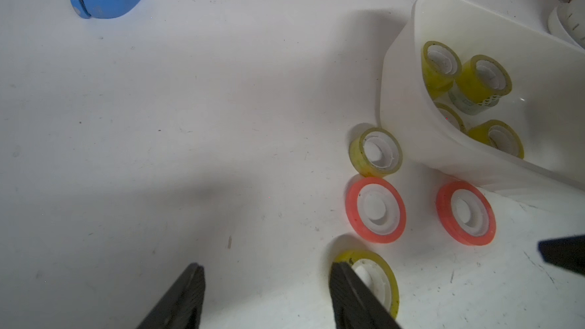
Operator: I want to point straight at the blue cutter. In my camera view, up or down?
Robot: In the wrist camera image, pointing straight at the blue cutter requires the gripper to move up.
Operator: Left or right of the gripper: the yellow roll at (375, 272)?
Robot: The lateral correction needed for the yellow roll at (375, 272) is to the right.
Operator: Is the yellow tape at (375, 148) sitting left or right of the fingertips?
Robot: Measured against the claw, the yellow tape at (375, 148) lies right.
Operator: The blue cutter sideways from the fingers: how far? I need it in metres.
Robot: Seen from the wrist camera, the blue cutter is offset from the fingertips by 0.15 m to the left.
Operator: In the wrist image, what vertical offset does the yellow roll at (375, 272) have from the end effector's pointing axis? I need it in metres.
Robot: According to the wrist camera, the yellow roll at (375, 272) sits relative to the claw's center line at 0.07 m down.
Operator: How far forward, along the gripper's axis, is the yellow roll at (375, 272) from the tips of the jaws? I need it in metres.
Robot: The fingertips would draw even with the yellow roll at (375, 272) after a forward move of 0.04 m.
Operator: If the gripper moves 0.31 m in the direction it points, is it still short of the blue cutter, or not? Answer yes or no.
Robot: no
